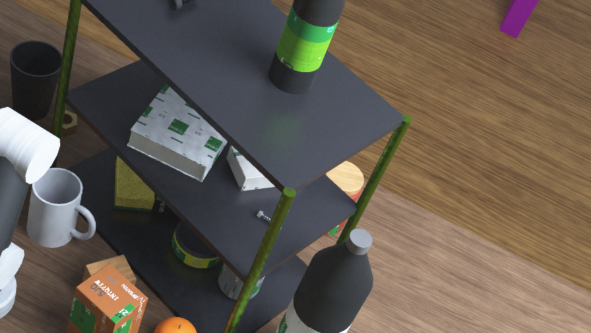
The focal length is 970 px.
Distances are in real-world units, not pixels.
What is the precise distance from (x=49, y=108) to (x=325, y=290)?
0.653 metres

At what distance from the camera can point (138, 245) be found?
1.486 m

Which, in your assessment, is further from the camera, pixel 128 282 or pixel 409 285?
pixel 409 285

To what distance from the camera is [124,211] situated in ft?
4.992

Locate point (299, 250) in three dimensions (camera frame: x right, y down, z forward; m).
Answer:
(0.006, 0.115, 1.330)

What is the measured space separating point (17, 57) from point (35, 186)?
263mm

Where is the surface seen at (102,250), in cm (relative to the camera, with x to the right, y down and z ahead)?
(-29.4, 12.7, 147.5)

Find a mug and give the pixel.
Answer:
[54,217]

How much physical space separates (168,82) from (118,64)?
22.62 inches

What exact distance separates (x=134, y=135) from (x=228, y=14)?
0.212m

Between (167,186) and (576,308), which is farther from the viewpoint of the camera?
(576,308)

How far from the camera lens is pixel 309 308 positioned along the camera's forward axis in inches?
50.30

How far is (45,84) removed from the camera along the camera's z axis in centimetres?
153.9

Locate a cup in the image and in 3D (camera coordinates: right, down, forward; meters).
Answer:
(33, 88), at (-0.415, -0.124, 1.539)

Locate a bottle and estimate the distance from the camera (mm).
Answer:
(332, 288), 1238 mm

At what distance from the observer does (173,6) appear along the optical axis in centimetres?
128.8

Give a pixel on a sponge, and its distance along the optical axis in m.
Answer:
[130,189], 1.515 m

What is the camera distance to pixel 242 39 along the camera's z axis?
1290 mm

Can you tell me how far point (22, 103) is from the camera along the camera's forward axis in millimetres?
1572

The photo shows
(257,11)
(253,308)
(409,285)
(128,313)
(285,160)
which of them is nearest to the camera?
(285,160)

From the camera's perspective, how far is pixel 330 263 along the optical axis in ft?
4.062
